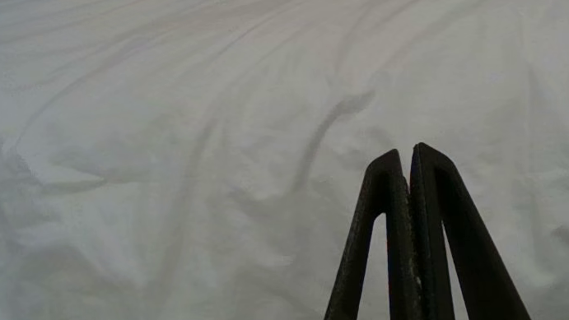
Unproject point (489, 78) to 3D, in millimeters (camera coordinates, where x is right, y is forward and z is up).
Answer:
(170, 431, 68)

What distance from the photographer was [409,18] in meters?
0.504

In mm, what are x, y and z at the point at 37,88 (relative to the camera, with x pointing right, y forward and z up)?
(-234, 558, 68)

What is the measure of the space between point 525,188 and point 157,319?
0.324 metres

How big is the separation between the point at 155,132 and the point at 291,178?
0.129 meters

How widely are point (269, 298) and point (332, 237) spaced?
0.076 meters

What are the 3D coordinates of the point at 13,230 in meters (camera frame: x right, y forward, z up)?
(-0.236, 0.507, -0.064)

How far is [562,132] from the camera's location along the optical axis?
0.399 meters

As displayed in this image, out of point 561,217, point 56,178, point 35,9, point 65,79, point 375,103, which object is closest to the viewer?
point 561,217

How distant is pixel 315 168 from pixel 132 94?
0.614 feet

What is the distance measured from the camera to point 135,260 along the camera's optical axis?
468 mm

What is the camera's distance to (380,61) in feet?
1.538

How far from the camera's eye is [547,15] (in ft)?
1.498

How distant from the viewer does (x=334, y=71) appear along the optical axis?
18.59 inches

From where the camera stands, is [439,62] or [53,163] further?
[53,163]

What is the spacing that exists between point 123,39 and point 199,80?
16.0cm

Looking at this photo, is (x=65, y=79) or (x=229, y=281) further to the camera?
(x=65, y=79)

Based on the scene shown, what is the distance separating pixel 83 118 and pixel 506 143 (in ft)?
1.210

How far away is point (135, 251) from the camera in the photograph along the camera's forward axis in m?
0.470

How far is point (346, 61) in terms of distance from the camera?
0.478m

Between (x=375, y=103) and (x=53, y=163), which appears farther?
(x=53, y=163)

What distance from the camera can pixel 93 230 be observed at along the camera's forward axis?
48.0 cm

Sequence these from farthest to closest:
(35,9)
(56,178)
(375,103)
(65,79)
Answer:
(35,9) > (65,79) > (56,178) > (375,103)
